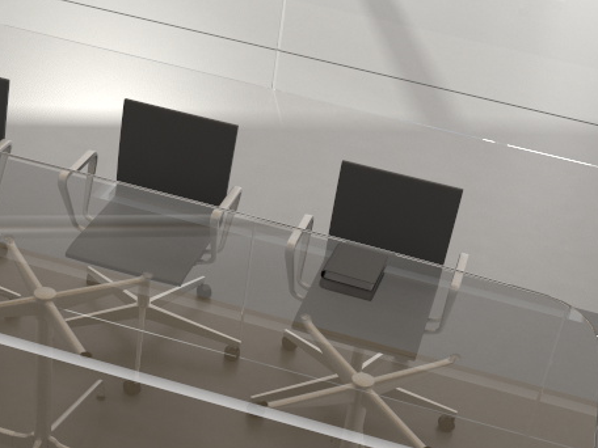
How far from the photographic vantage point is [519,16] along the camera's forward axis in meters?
5.96

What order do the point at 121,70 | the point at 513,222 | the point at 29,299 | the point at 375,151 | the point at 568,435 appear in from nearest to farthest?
the point at 568,435 < the point at 29,299 < the point at 513,222 < the point at 375,151 < the point at 121,70

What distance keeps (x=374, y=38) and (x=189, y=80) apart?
3.40 feet

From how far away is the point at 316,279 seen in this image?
11.2ft

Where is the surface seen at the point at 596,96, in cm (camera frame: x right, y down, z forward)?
(152, -65, 603)

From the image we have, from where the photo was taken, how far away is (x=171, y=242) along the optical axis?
3495mm

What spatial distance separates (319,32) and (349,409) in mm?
3684

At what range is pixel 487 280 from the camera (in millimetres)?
3554

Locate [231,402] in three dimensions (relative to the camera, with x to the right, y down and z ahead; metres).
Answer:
(-0.17, 0.44, 2.86)

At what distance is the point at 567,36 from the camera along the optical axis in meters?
5.94

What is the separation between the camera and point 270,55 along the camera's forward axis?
21.0 ft

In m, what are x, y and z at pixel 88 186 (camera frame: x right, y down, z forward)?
(-0.67, -0.12, 3.73)

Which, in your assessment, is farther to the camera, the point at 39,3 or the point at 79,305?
the point at 39,3

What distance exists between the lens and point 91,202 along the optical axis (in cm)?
364

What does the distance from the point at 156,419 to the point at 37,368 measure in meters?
0.35

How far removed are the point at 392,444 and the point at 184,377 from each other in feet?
1.82

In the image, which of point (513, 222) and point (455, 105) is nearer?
point (513, 222)

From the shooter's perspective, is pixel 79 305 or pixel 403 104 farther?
pixel 403 104

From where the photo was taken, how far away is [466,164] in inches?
236

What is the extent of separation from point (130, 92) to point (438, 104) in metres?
1.63

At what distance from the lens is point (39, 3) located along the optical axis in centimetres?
664

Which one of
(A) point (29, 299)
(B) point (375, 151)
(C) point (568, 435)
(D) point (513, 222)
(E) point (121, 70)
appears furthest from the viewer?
(E) point (121, 70)

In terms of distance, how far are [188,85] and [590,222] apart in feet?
7.43
